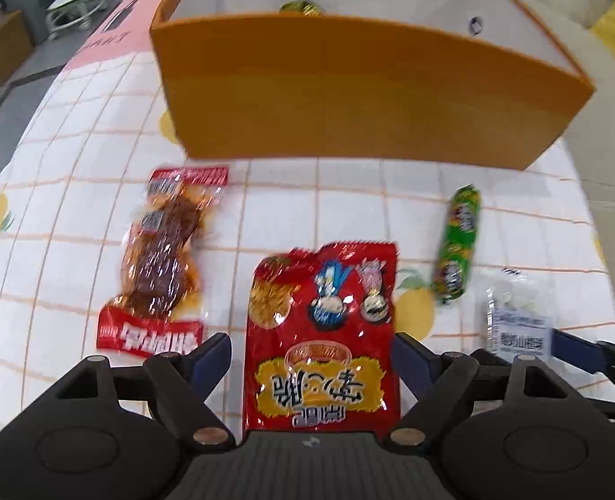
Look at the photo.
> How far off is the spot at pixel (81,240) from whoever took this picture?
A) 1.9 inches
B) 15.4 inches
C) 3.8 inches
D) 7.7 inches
D
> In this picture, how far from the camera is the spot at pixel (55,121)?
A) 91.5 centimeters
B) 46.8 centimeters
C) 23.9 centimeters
C
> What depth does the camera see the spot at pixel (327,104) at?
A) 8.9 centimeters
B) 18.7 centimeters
B
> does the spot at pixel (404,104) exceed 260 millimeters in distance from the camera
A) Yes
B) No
B
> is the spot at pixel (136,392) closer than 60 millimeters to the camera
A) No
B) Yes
A
